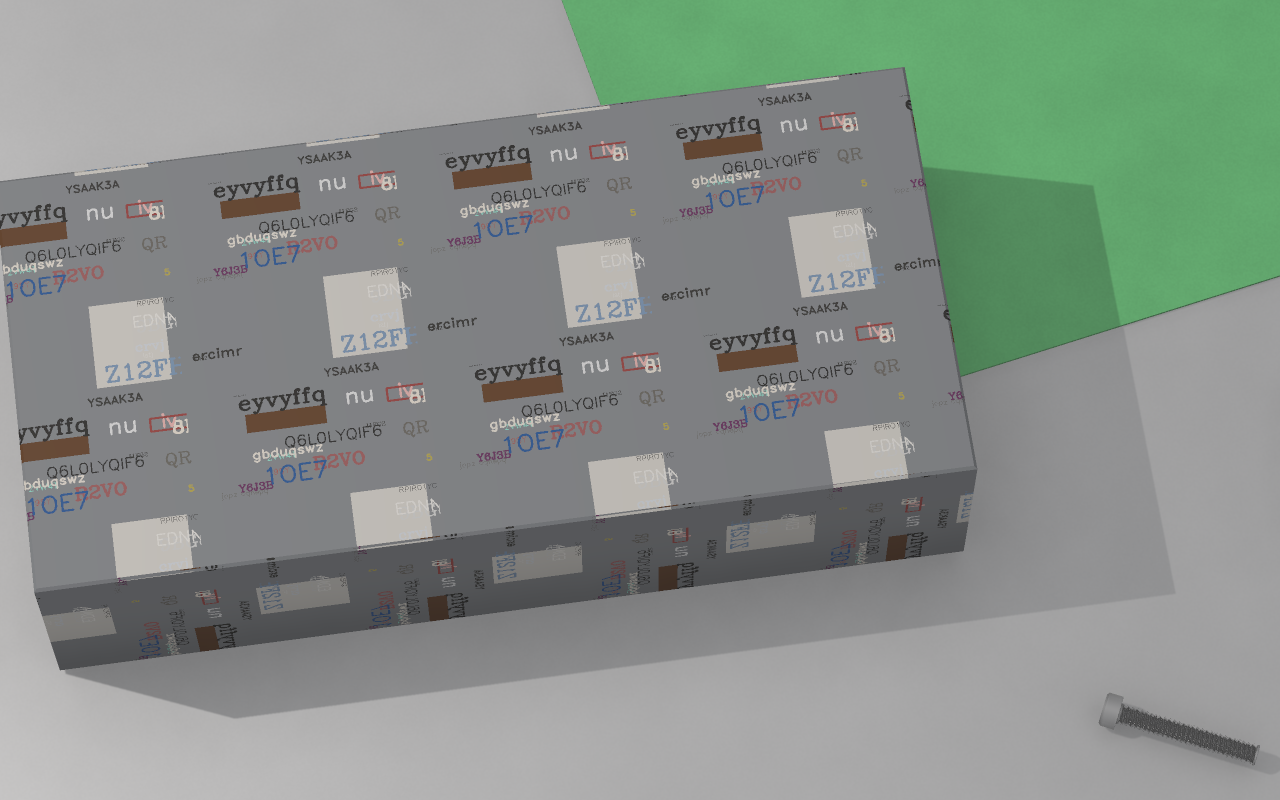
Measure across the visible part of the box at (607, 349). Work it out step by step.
Physical size ≈ 24.8 cm
Opposite edges: (18, 427), (947, 305)
Size in the image = sqrt((947 - 18)^2 + (427 - 305)^2) = 937 px
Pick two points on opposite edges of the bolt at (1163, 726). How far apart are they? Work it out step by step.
Physical size ≈ 4.3 cm
Opposite edges: (1103, 708), (1257, 755)
Size in the image = sqrt((1257 - 1103)^2 + (755 - 708)^2) = 161 px
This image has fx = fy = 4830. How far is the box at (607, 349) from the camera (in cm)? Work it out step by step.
Depth = focal length * physical size / size in the image = 4830 * 24.8 / 937 = 127.8 cm
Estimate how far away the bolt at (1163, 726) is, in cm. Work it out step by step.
Depth = focal length * physical size / size in the image = 4830 * 4.3 / 161 = 129.0 cm
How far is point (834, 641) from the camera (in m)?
1.316
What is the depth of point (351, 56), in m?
1.386
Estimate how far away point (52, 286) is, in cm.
128.9
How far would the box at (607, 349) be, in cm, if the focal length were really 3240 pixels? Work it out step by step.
Depth = focal length * physical size / size in the image = 3240 * 24.8 / 937 = 85.8 cm
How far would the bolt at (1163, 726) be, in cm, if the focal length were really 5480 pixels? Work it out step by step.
Depth = focal length * physical size / size in the image = 5480 * 4.3 / 161 = 146.4 cm
